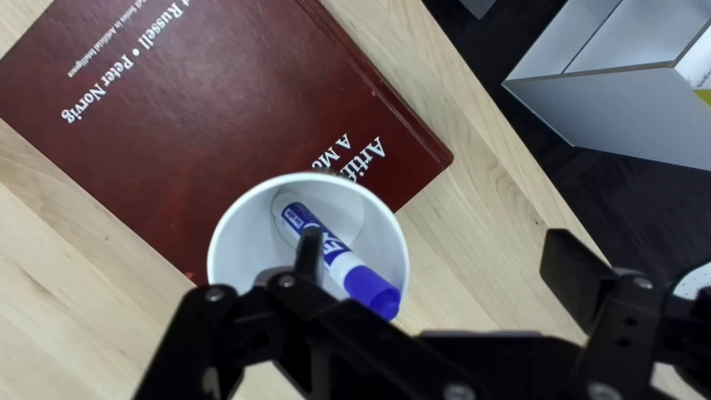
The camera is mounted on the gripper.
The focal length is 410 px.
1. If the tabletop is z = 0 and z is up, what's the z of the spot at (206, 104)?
Its height is 0.04 metres.
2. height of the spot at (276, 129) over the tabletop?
It's 0.04 metres up.
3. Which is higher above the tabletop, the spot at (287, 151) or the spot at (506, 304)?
The spot at (287, 151) is higher.
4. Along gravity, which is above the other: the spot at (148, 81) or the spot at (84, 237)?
It's the spot at (148, 81).
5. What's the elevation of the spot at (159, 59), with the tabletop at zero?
Its height is 0.04 metres.
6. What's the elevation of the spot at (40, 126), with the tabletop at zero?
Its height is 0.04 metres.
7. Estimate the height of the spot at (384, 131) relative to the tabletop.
Its height is 0.04 metres.
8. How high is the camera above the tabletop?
The camera is at 0.31 metres.
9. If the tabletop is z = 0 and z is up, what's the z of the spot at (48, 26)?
It's 0.04 metres up.
